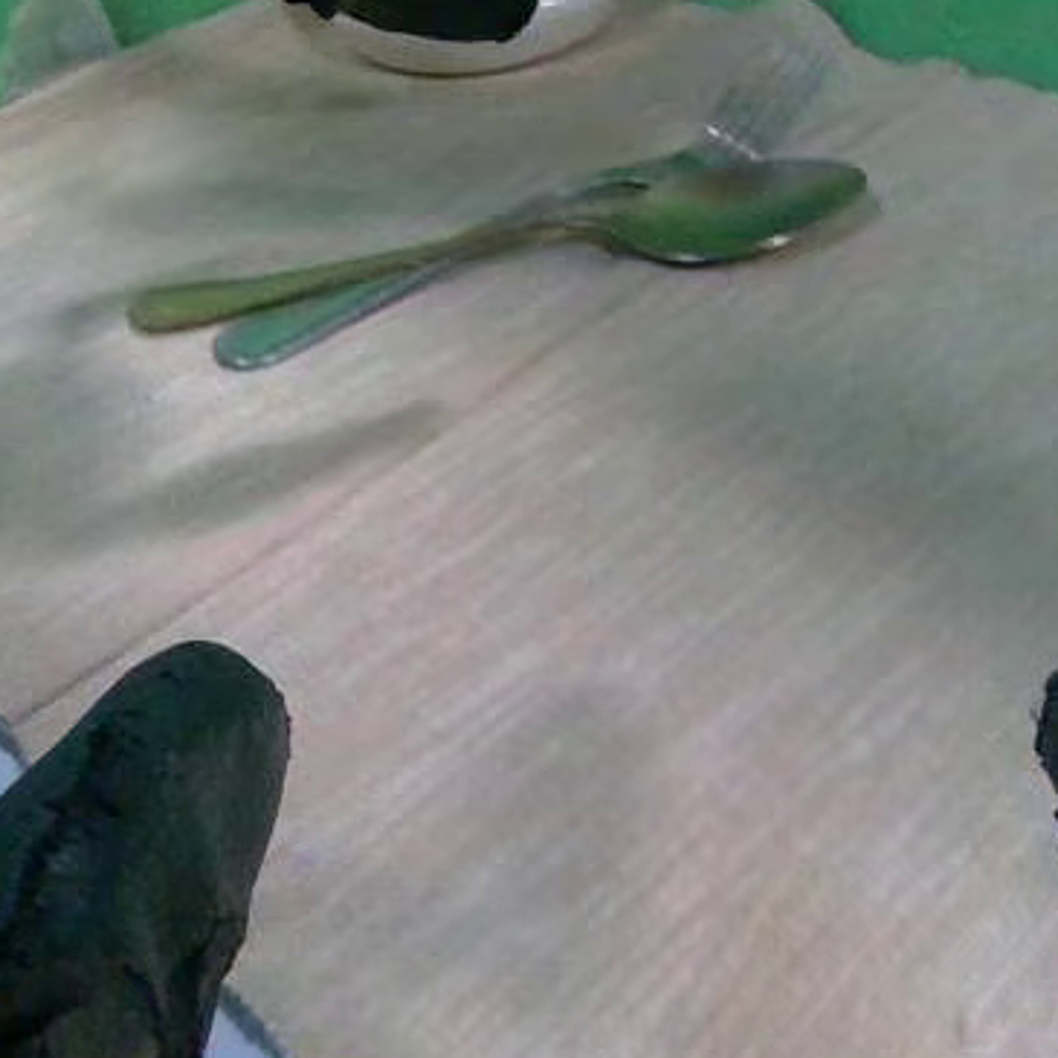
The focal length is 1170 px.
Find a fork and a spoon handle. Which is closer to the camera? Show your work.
Fork: at (766, 97), depth ≈ 35.4 cm
Spoon handle: at (172, 305), depth ≈ 30.5 cm
Comparison: 30.5 < 35.4
Answer: spoon handle
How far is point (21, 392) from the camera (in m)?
0.292
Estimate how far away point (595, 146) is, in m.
0.343
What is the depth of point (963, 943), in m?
0.175
